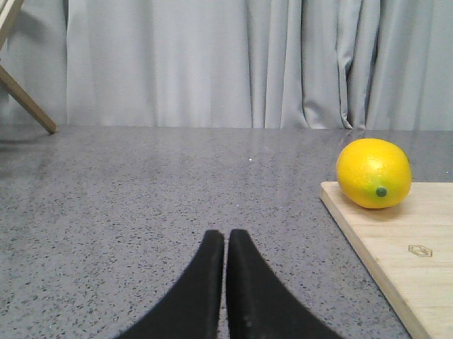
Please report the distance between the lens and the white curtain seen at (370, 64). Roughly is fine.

676 mm

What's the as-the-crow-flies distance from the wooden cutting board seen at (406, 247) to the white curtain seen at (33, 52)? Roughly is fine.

690 mm

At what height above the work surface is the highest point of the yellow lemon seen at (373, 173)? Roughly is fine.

81 mm

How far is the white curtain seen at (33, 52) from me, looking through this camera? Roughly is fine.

664 mm

